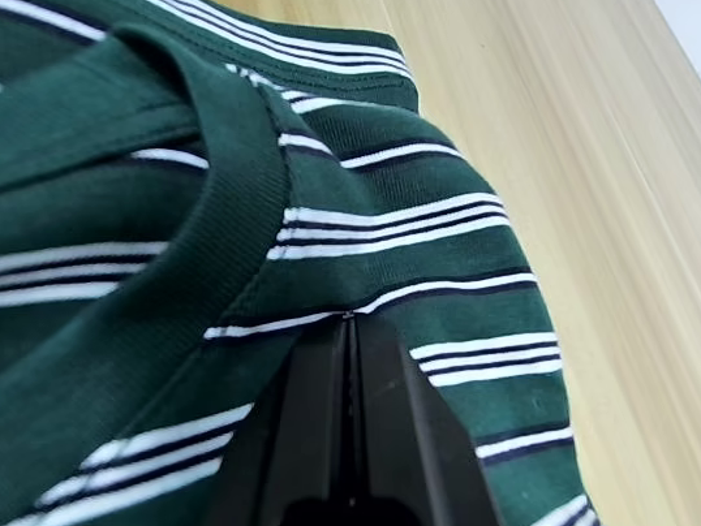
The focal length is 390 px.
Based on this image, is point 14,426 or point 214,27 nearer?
point 14,426

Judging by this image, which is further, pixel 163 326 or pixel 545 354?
pixel 545 354

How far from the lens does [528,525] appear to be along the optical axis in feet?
0.329

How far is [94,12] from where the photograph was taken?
0.334 feet

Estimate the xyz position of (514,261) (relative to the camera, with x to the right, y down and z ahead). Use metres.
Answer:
(0.050, -0.001, 0.121)

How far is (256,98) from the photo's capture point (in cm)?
10.4

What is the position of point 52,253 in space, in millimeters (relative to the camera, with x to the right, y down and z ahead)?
(-60, -2, 81)

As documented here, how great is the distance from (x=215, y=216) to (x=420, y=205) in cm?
5.9

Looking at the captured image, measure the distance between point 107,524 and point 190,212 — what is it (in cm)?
6.5

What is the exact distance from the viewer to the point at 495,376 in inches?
4.35

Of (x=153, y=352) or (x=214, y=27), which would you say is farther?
(x=214, y=27)

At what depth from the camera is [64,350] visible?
0.253 feet

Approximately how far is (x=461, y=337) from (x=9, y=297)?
0.104 m

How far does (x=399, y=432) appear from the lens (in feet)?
0.196

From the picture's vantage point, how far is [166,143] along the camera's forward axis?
94 mm

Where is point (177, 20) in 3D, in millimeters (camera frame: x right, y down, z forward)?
(-49, -69, 115)

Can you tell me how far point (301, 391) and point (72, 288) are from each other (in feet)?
0.179

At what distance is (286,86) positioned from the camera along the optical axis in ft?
0.403

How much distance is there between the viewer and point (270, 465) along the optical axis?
58 mm

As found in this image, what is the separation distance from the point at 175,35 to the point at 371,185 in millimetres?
68
